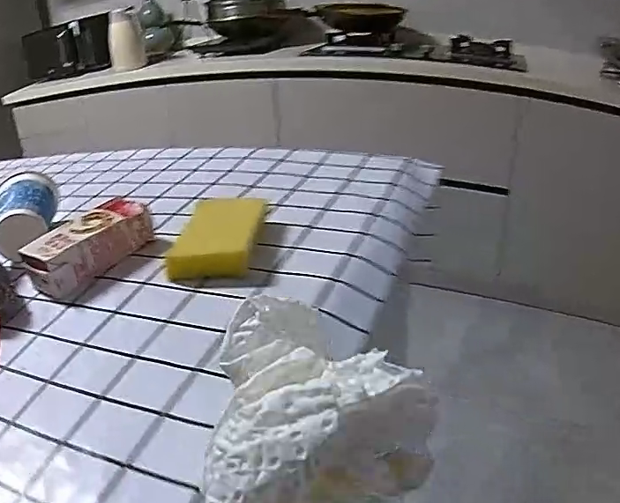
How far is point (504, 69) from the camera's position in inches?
59.42

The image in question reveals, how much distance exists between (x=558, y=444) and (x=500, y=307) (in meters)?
0.615

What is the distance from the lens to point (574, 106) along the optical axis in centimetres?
140.8

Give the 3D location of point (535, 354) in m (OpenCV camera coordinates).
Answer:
(0.705, 0.291, 1.568)

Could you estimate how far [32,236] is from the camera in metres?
0.450

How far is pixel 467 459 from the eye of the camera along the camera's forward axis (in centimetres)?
123.2

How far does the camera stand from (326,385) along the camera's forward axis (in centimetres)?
10.0

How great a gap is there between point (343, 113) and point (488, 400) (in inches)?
38.27

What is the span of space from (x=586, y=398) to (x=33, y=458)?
1519 mm

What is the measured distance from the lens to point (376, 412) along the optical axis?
0.315 feet

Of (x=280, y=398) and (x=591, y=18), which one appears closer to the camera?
(x=280, y=398)

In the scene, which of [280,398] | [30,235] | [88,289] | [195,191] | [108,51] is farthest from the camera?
[108,51]

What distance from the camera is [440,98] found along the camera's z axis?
1.558m

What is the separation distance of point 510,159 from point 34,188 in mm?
1407

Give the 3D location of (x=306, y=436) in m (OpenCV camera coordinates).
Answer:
(-0.001, 0.032, 0.091)

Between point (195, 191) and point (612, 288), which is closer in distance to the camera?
point (195, 191)

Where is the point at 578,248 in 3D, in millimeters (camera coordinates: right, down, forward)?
(854, -51, 1604)

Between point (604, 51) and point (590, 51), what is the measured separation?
0.166 metres

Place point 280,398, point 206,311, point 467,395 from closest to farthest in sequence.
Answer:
point 280,398, point 206,311, point 467,395

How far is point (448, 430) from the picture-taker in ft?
4.334

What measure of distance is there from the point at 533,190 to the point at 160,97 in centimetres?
129.9

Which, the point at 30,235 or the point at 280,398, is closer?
the point at 280,398

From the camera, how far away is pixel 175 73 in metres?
1.821
